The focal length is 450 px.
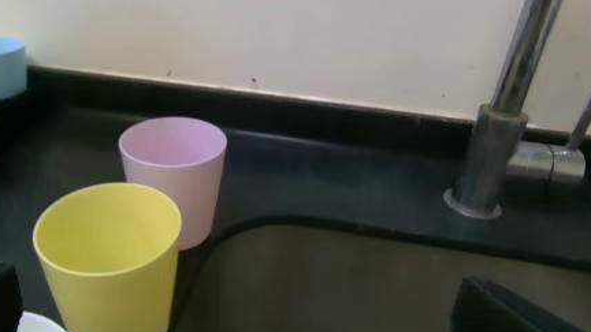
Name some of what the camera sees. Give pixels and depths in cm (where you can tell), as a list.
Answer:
- pink cup (173, 176): 29.0 cm
- yellow cup (107, 265)
- faucet (517, 67): 35.6 cm

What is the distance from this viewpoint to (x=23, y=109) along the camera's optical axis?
17.58 inches

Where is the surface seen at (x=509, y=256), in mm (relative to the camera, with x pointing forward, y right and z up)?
(365, 161, -68)

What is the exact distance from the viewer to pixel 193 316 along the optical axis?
28.7 cm

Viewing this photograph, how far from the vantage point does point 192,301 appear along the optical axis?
0.295 m

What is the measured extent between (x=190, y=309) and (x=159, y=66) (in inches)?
11.75

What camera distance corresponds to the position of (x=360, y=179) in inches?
17.08

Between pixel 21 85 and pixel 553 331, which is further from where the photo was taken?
pixel 21 85

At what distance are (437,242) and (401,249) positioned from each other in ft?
0.091

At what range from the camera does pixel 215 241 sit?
33.9 centimetres

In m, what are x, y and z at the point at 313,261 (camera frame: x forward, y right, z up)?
(0.342, 0.013, -0.071)

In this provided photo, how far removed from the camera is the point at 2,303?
8.4 cm

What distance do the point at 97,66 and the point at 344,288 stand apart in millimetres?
373

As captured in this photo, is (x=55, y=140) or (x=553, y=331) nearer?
(x=553, y=331)

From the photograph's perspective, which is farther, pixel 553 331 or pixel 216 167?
pixel 216 167

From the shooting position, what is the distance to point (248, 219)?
14.29 inches

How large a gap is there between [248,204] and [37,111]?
281 mm

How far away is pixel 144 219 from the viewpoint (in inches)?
10.21
